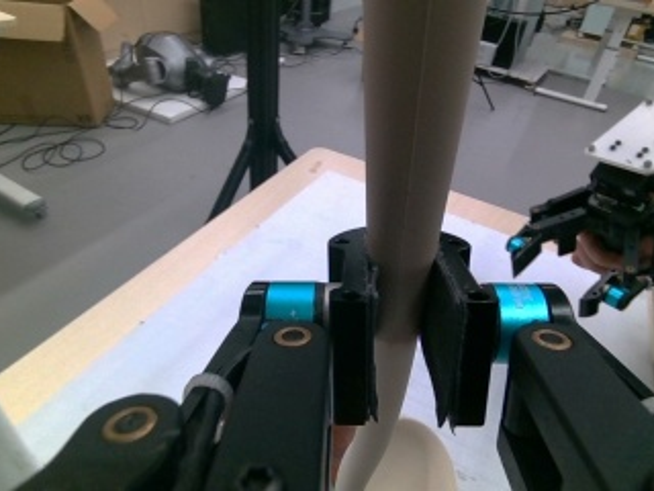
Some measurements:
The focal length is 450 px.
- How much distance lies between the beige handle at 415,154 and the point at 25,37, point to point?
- 7 ft.
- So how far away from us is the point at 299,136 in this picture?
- 7 ft.
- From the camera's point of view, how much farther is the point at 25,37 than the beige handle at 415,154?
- 6 ft.
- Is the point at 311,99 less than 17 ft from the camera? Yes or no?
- Yes.
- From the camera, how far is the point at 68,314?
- 4 ft.
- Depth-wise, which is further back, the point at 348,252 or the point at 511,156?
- The point at 511,156.
